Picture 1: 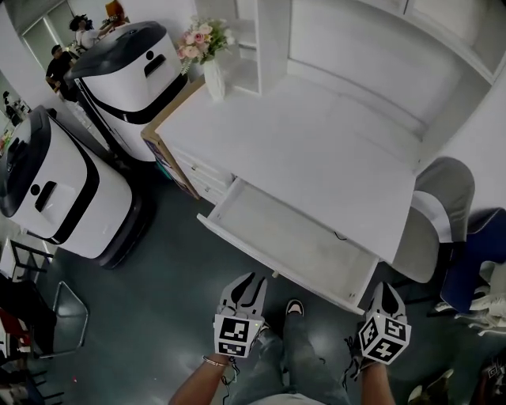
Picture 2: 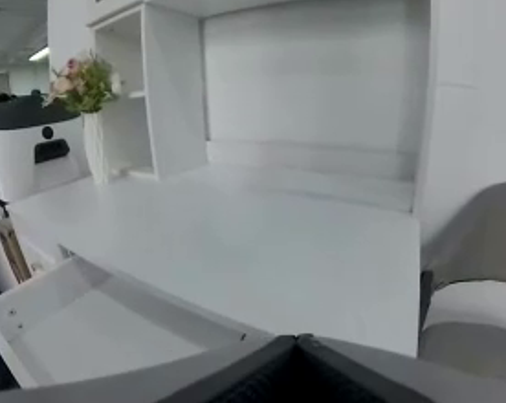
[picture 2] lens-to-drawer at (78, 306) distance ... 19.2 inches
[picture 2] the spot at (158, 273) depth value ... 14.4 inches
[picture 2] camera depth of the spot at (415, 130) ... 25.2 inches
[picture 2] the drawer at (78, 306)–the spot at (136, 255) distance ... 8.4 inches
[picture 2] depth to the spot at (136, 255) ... 16.4 inches
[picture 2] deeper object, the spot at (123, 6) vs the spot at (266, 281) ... the spot at (123, 6)
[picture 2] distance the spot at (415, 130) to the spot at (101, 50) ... 39.9 inches
